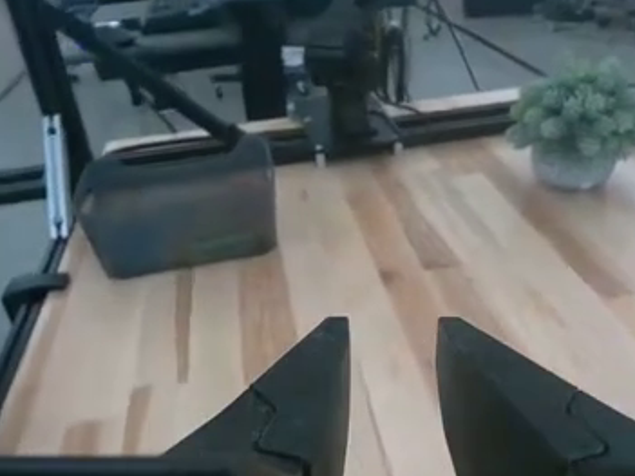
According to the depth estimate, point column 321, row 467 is 0.07 m from the camera.
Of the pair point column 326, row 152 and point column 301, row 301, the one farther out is point column 326, row 152.
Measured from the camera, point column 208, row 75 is 1.27 m away.
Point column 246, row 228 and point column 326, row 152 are 0.23 m apart.
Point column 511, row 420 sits 0.07 m from the camera.
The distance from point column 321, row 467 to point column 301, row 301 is 0.48 m.
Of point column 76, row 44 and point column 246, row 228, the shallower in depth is point column 246, row 228.
